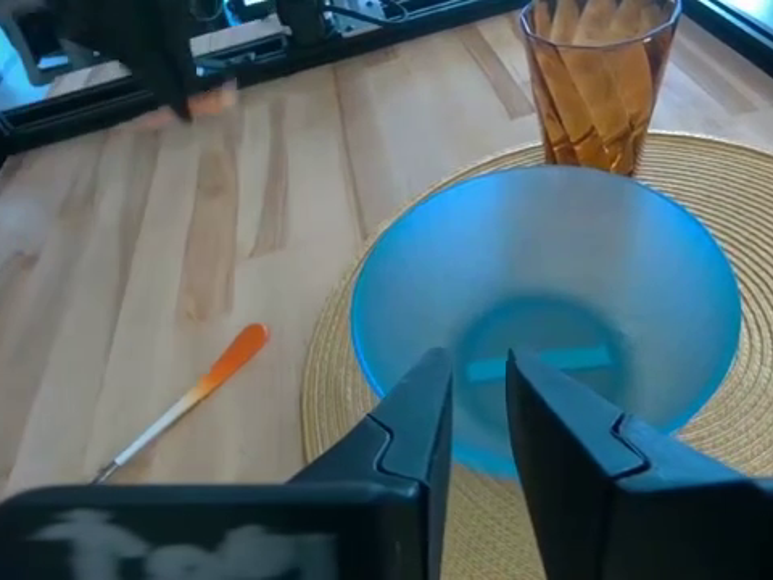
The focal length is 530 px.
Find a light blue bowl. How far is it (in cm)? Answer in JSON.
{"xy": [549, 260], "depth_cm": 31.3}
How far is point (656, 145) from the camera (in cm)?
38.7
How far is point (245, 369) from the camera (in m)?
0.325
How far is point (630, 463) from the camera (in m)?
0.062
